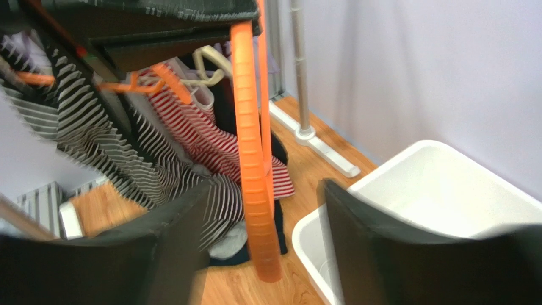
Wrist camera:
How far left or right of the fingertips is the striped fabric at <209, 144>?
4 inches to the left.
